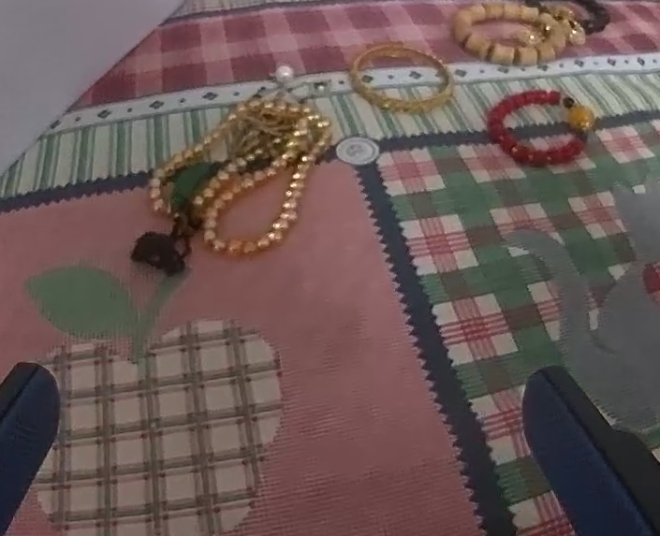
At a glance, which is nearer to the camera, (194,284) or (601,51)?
(194,284)

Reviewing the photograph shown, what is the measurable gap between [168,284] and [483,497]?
0.163 meters

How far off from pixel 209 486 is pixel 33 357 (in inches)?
3.88

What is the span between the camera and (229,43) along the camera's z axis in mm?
372

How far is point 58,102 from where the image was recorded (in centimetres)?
31.5

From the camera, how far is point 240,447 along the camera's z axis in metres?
0.213

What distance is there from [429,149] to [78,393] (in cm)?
22.3

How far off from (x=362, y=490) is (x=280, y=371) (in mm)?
60

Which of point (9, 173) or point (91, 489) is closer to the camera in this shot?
point (91, 489)

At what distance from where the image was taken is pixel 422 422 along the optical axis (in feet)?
0.731

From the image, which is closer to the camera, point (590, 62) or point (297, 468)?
point (297, 468)

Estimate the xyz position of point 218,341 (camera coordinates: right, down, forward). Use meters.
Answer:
(-0.047, 0.032, 0.241)

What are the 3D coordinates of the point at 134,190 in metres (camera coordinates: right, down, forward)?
(-0.102, -0.040, 0.288)

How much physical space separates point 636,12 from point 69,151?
1.613 feet

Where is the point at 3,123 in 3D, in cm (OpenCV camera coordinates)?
(-18.0, -7.7, 27.5)

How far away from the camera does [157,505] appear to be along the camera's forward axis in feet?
0.640

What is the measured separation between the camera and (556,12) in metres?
0.408

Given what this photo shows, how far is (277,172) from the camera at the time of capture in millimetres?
301

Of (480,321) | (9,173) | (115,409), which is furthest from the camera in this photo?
(9,173)

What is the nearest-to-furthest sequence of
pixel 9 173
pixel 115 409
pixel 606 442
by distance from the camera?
pixel 606 442
pixel 115 409
pixel 9 173

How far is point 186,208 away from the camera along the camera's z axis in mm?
275

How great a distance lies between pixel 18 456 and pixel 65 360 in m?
0.156

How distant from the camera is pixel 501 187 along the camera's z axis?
304mm
